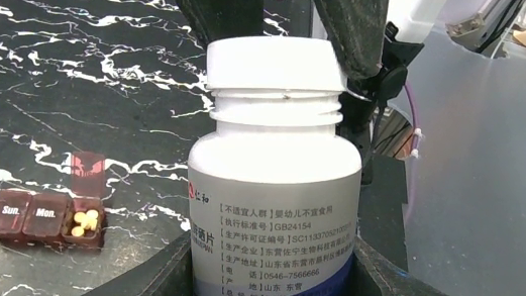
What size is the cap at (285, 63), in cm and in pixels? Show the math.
Actual span ≈ 3.3 cm
Edge pixels: (207, 62), (338, 64)
Span in the image = √((338 − 207)² + (64 − 62)²) = 131 px
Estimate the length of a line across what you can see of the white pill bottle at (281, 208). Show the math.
Actual span ≈ 4.5 cm
Edge pixels: (190, 208), (356, 208)
Span in the image = 356 − 190 = 166 px
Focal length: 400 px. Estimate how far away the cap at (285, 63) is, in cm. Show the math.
Distance from the camera = focal length × actual span / span in the image = 400 × 3.3 / 131 = 10.1 cm
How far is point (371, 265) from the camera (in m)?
0.108
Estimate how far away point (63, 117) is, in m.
0.409
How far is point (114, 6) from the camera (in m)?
0.514
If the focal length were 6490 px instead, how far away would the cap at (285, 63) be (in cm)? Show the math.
Distance from the camera = focal length × actual span / span in the image = 6490 × 3.3 / 131 = 163.5 cm
